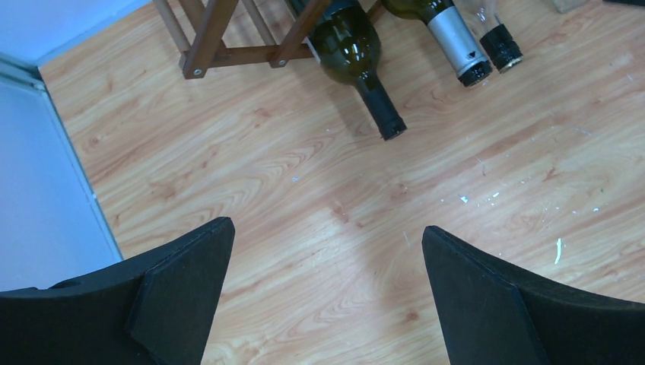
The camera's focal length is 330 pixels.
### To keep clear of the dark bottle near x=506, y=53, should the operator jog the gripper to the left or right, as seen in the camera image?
left

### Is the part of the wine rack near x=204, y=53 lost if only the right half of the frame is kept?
yes

